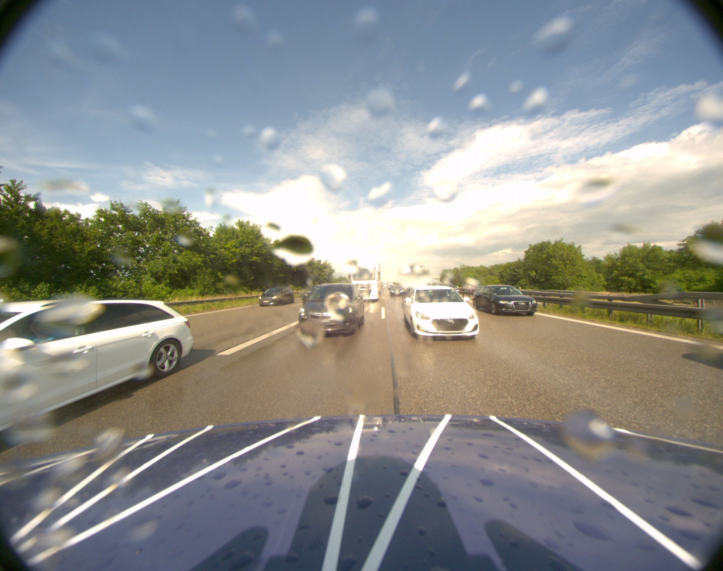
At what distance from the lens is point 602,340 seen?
272 inches

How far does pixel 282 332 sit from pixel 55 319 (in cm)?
639

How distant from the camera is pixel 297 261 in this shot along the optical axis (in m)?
43.9

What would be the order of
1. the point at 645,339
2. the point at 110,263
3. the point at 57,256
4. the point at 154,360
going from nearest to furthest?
the point at 154,360
the point at 645,339
the point at 57,256
the point at 110,263

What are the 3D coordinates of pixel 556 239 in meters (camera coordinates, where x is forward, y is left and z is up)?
(51.42, -39.26, 9.87)

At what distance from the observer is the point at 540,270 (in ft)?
181

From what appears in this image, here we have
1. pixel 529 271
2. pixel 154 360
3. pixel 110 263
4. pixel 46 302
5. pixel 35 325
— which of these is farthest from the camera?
pixel 529 271

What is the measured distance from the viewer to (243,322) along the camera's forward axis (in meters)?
12.1

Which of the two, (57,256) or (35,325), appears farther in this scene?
(57,256)

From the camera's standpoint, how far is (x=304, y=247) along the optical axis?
47.4 meters

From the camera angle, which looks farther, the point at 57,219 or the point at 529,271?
the point at 529,271

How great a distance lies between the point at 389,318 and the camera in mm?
12307

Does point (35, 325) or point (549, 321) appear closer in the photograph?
point (35, 325)

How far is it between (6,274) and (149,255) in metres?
9.65

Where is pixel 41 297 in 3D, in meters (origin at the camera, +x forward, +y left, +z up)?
(11.70, 14.82, -0.42)

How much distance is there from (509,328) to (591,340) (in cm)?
226

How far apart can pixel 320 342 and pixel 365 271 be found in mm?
17127

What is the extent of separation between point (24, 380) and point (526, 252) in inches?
2939

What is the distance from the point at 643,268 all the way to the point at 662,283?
4.44 metres

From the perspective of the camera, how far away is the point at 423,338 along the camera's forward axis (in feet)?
22.6

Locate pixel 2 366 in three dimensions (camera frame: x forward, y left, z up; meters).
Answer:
(2.48, 3.52, -0.76)

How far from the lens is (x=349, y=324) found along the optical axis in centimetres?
756

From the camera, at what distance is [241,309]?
19.5m
